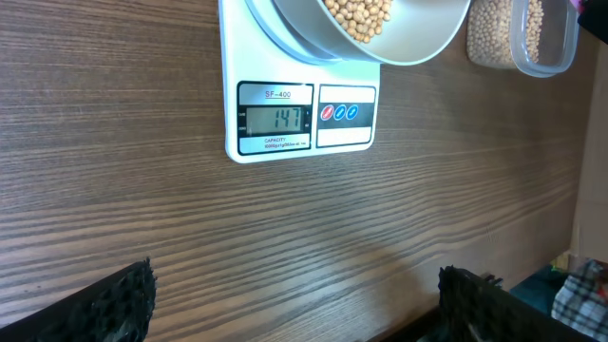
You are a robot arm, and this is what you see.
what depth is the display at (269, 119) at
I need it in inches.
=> Around 9.5 inches.
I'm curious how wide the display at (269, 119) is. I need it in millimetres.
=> Around 19 millimetres across.
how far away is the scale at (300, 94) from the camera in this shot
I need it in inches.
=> Roughly 9.9 inches from the viewpoint.
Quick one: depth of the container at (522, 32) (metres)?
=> Looks like 0.336 metres.
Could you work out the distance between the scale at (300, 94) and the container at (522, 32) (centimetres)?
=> Somewhere around 27.3 centimetres.
